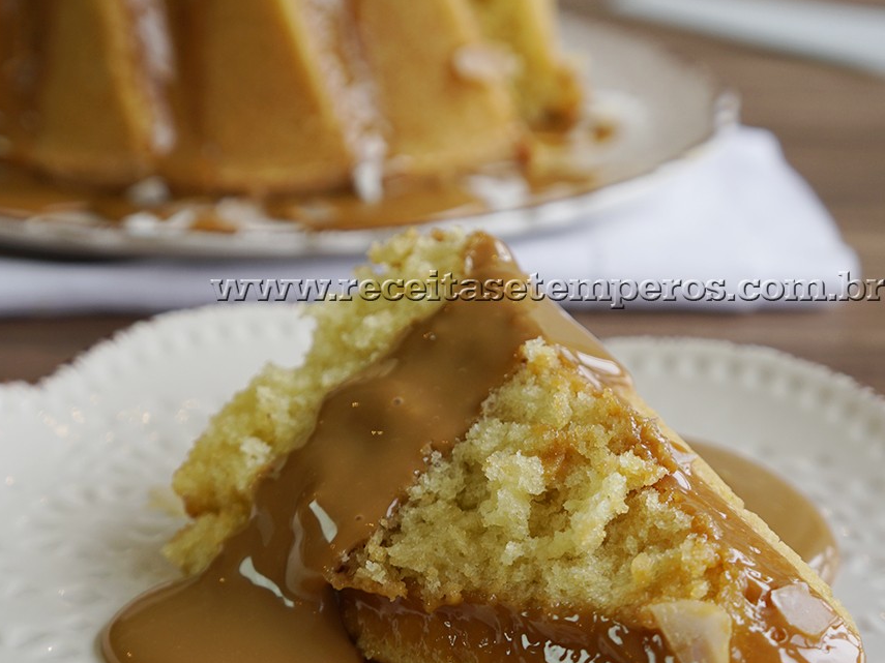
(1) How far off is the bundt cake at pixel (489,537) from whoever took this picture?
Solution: 34.6 cm.
